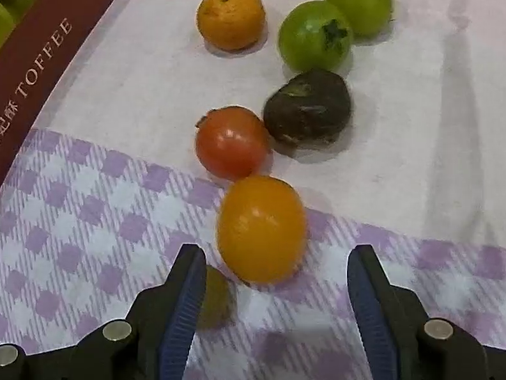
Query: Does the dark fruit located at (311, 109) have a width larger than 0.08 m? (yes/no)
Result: no
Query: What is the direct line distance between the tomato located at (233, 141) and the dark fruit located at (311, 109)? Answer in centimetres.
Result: roughly 3.3 cm
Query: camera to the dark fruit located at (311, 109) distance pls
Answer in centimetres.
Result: roughly 15.5 cm
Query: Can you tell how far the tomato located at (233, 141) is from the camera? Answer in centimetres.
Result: roughly 15.4 cm
